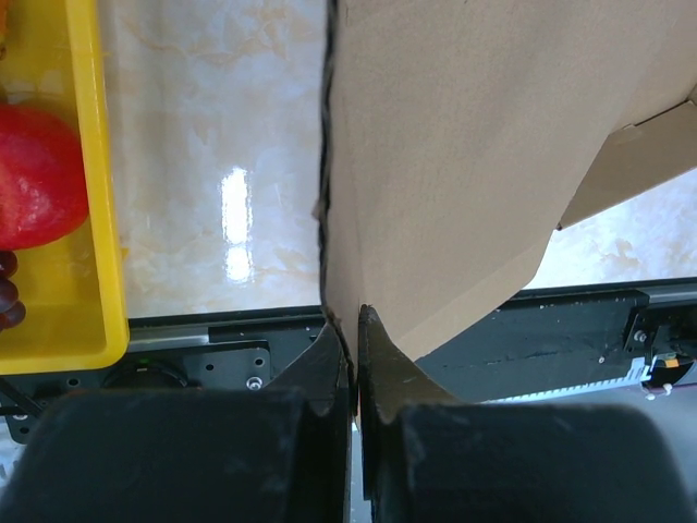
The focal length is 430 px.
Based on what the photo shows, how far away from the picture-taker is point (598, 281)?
45.5 cm

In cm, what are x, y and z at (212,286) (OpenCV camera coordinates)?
(-11.2, 1.9, 33.6)

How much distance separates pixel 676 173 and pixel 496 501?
1.315ft

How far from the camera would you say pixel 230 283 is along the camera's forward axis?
0.34 m

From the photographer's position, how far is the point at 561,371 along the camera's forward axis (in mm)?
486

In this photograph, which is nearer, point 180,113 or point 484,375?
point 180,113

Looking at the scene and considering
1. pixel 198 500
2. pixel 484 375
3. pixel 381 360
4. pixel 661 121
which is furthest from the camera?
pixel 484 375

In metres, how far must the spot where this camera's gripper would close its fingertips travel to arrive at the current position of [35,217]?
0.19

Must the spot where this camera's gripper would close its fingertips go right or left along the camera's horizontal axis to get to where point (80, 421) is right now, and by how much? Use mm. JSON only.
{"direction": "left", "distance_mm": 22}

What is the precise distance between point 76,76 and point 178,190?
0.332 feet

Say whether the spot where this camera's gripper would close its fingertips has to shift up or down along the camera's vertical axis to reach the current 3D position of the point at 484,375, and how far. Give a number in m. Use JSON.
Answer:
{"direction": "down", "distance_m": 0.102}

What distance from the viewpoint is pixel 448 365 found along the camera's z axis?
43.5 centimetres

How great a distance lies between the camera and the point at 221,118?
0.29 meters

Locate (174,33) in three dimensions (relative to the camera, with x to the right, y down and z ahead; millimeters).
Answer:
(-111, -142, 261)

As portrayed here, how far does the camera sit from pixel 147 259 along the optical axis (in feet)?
1.03

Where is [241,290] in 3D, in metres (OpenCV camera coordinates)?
(-0.091, 0.023, 0.344)

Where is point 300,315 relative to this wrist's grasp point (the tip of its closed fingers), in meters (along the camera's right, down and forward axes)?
(-0.048, 0.027, 0.223)

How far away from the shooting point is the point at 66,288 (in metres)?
0.30

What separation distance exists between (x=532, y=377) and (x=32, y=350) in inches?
18.17

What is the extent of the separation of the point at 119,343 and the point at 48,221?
3.39 inches

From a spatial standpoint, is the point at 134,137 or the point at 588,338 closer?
the point at 134,137

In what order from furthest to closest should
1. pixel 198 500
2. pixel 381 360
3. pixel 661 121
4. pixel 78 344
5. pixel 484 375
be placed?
1. pixel 484 375
2. pixel 661 121
3. pixel 78 344
4. pixel 381 360
5. pixel 198 500

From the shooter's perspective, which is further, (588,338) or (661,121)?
(588,338)

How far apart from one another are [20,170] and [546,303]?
44.6 cm

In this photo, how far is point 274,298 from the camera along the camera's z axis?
0.35 m

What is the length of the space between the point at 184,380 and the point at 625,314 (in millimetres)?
473

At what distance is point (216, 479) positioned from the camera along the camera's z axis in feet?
0.10
